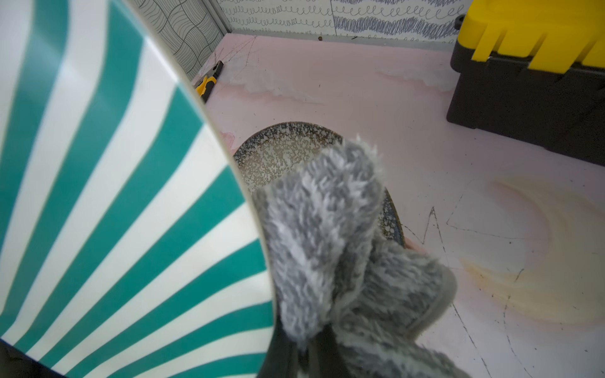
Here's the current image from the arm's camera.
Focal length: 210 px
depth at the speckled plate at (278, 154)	12.1 inches
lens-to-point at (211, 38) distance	26.3 inches
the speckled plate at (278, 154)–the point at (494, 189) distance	11.3 inches
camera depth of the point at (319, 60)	18.5 inches
